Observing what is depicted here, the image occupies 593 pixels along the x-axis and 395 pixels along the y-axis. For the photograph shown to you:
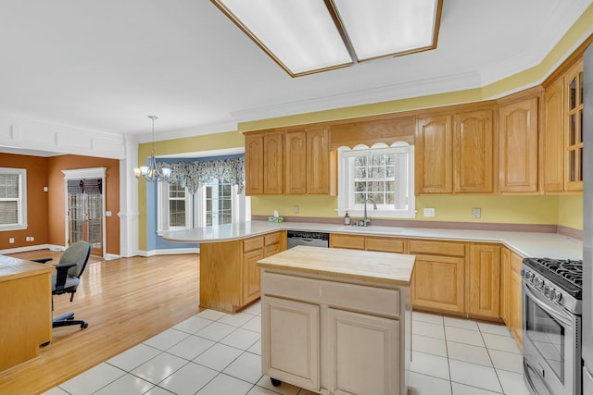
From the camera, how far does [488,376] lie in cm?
210

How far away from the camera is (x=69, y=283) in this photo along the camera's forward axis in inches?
115

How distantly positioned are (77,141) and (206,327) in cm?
441

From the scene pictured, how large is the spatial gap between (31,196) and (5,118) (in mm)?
3999

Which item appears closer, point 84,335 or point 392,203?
point 84,335

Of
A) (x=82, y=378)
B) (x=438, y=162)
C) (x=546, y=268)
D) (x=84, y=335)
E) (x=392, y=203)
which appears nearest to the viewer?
(x=546, y=268)

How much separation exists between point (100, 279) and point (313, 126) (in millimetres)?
4148

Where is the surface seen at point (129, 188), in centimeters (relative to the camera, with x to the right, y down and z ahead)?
(-352, -20, 606)

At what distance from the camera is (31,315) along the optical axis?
7.73 feet

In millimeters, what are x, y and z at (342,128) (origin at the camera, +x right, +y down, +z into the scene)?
(623, -945, 3912)

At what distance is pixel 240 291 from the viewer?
10.6ft

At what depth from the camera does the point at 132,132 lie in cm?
583

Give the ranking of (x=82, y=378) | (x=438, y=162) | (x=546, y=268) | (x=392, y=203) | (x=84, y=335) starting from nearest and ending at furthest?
1. (x=546, y=268)
2. (x=82, y=378)
3. (x=84, y=335)
4. (x=438, y=162)
5. (x=392, y=203)

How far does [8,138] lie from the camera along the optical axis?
427 cm

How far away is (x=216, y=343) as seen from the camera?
259 centimetres

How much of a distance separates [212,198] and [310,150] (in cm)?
308

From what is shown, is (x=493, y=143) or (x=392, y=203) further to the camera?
(x=392, y=203)

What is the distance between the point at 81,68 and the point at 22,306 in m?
2.25

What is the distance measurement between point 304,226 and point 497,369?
248cm

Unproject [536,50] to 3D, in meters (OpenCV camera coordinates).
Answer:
(2.12, -1.30, 2.54)

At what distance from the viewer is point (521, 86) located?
9.11 feet

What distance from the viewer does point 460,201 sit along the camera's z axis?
3.50m

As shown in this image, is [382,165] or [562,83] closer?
[562,83]
